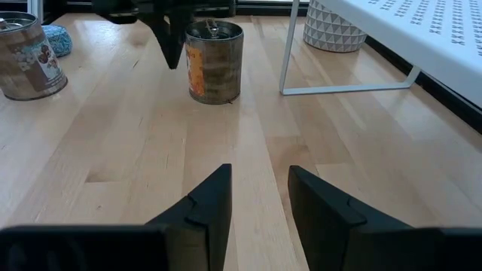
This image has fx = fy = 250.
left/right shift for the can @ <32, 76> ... left 277 mm
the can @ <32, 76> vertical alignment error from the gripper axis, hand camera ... up 16 mm
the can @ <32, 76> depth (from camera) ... 313 mm
